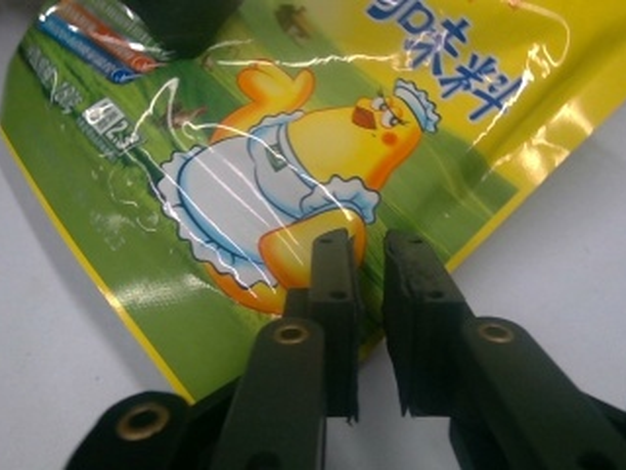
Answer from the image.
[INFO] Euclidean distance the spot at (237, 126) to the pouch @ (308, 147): 1.8 cm
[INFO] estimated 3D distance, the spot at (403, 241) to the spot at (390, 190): 1.5 cm
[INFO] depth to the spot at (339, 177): 9.8 cm
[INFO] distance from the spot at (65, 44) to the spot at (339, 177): 8.0 cm
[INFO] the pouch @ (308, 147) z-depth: 10.0 cm
